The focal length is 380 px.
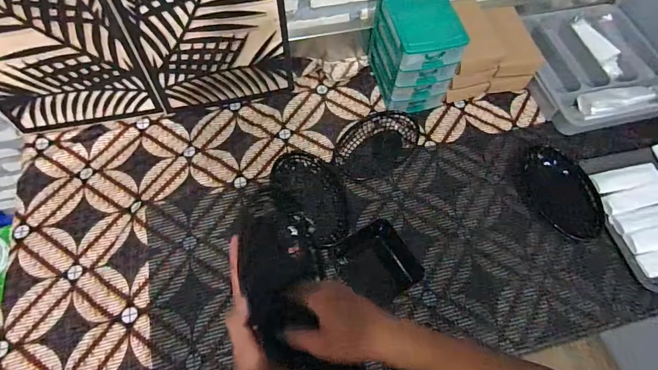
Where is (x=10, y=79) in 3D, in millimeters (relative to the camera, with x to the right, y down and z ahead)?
(-599, -200, 721)

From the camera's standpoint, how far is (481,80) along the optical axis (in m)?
0.874

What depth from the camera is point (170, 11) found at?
2.266 ft

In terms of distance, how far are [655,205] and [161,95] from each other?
3.462 feet

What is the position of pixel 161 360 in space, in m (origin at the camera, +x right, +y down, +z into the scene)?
(-0.274, 0.287, 0.641)

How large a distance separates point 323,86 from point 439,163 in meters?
0.327

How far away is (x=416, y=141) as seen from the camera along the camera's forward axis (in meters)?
0.833

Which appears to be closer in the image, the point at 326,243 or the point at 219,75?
the point at 326,243

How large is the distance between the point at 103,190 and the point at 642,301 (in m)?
1.046

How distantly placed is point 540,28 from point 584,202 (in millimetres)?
446

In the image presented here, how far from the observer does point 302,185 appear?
77.5 centimetres

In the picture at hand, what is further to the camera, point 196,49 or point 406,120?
point 406,120

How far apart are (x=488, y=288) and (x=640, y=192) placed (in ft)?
1.274

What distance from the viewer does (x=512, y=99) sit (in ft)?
2.990

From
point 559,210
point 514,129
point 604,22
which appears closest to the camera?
point 559,210

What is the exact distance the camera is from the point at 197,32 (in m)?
0.740

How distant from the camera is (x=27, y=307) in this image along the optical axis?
0.677 meters

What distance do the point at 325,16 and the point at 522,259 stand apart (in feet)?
2.149

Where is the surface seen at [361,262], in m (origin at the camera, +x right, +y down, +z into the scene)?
(0.062, 0.146, 0.726)

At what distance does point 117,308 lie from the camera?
2.219 feet

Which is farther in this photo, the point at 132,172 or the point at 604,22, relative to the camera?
the point at 604,22

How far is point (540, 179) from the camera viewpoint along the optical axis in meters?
0.788

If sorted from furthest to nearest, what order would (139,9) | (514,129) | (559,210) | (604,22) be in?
(604,22), (514,129), (559,210), (139,9)
